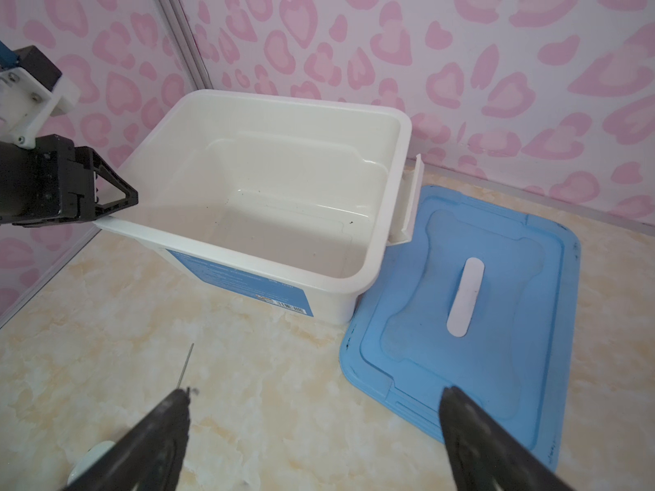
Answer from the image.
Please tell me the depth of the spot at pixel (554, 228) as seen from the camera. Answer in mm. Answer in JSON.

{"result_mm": 417}

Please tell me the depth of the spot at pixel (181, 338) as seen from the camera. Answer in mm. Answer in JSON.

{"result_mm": 387}

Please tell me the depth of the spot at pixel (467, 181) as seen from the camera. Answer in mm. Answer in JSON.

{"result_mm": 507}

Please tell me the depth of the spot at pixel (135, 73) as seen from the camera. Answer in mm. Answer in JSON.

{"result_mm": 544}

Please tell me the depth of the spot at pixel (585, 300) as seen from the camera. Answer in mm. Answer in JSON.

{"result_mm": 381}

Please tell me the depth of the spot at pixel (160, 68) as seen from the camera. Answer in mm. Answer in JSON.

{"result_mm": 582}

